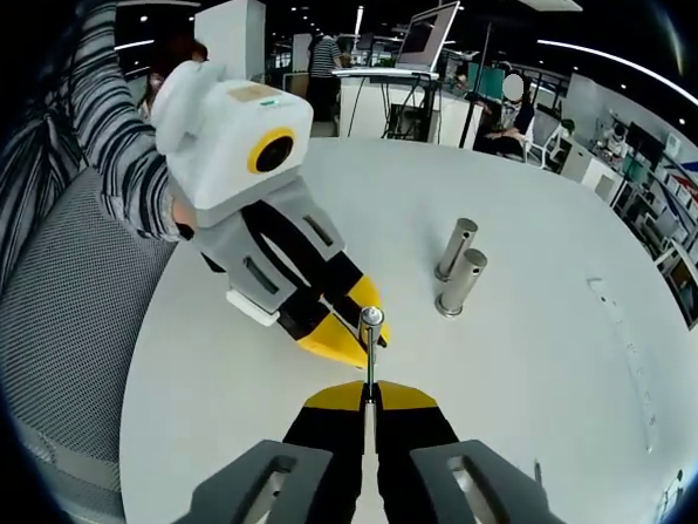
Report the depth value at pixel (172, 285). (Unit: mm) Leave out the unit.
221
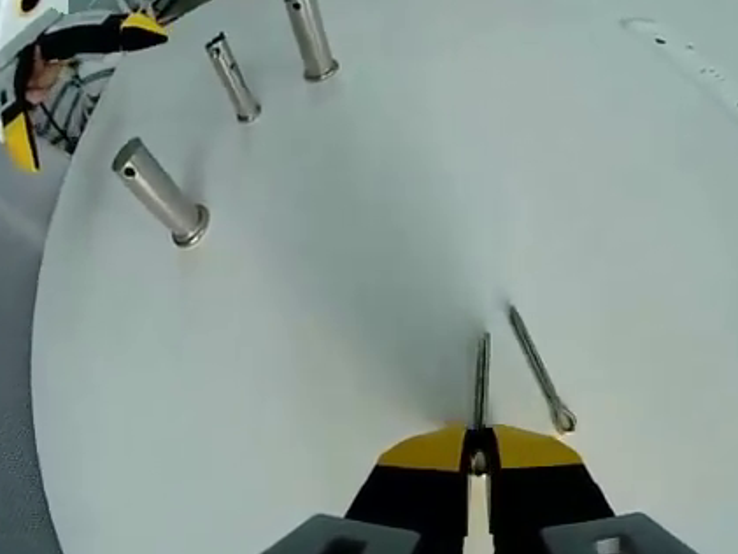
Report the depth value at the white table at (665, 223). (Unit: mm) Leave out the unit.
133
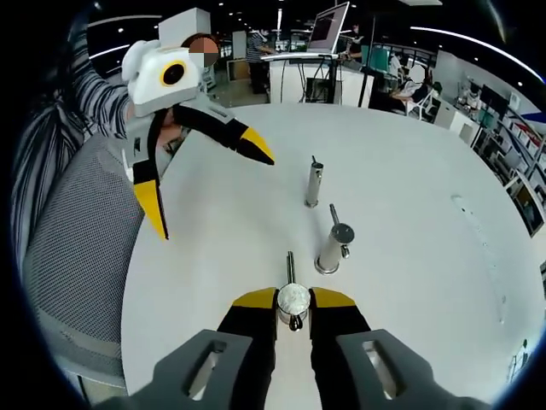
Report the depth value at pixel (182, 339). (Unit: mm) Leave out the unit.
127
